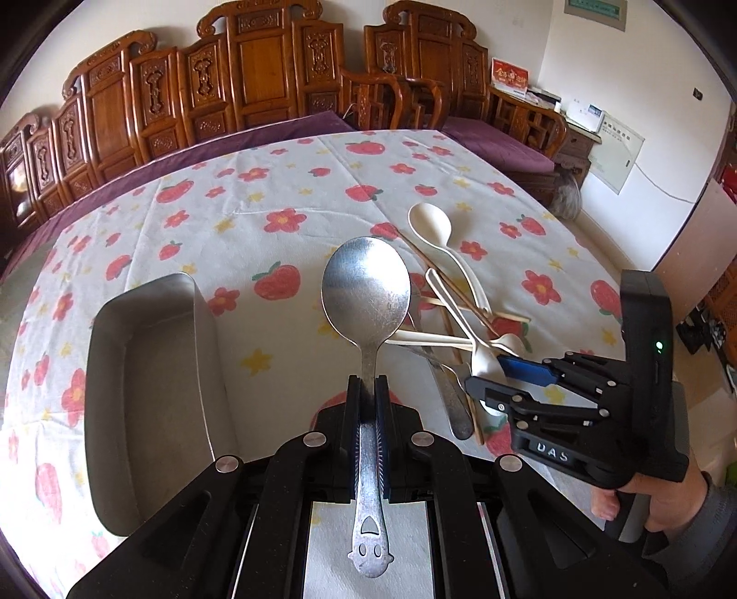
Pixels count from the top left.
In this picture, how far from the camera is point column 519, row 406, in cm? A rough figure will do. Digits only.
15
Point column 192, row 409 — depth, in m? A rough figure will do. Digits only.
0.19
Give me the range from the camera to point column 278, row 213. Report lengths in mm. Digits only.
349
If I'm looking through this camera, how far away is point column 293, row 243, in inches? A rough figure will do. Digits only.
12
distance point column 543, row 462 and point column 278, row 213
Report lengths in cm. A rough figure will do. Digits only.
38
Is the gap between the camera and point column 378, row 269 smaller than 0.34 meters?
yes
